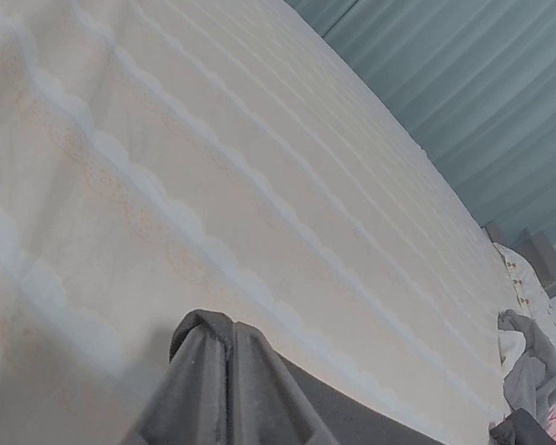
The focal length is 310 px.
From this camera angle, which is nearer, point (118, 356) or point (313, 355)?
point (118, 356)

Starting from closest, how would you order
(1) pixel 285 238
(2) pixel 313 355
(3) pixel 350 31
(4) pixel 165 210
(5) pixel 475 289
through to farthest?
(4) pixel 165 210 < (2) pixel 313 355 < (1) pixel 285 238 < (5) pixel 475 289 < (3) pixel 350 31

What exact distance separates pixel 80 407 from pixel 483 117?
165.3cm

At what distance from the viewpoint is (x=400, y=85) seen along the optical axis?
128.3 centimetres

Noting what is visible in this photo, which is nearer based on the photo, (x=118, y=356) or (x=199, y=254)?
(x=118, y=356)

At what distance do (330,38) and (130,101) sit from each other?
134.1cm

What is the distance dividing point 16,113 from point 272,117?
9.71 inches

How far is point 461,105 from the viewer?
1265 millimetres

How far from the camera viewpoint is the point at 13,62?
0.386 feet

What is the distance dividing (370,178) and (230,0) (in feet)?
1.381

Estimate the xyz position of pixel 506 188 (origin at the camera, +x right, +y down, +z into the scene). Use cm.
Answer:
(118.9, -13.0, 142.9)

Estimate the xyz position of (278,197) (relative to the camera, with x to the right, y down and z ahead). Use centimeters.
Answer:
(0.1, -1.9, 24.7)

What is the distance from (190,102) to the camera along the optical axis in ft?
0.743

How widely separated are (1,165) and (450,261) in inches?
24.96

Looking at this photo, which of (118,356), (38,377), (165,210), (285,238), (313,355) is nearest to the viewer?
(38,377)

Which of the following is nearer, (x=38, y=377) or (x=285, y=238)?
(x=38, y=377)

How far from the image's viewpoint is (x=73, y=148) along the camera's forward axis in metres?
0.132

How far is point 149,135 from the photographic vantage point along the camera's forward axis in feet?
0.580

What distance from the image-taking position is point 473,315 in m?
0.498

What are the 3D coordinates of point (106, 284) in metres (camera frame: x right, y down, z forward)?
(-0.072, 0.028, 0.119)

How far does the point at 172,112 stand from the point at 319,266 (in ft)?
0.525

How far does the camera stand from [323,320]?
0.696 feet

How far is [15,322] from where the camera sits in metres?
0.085
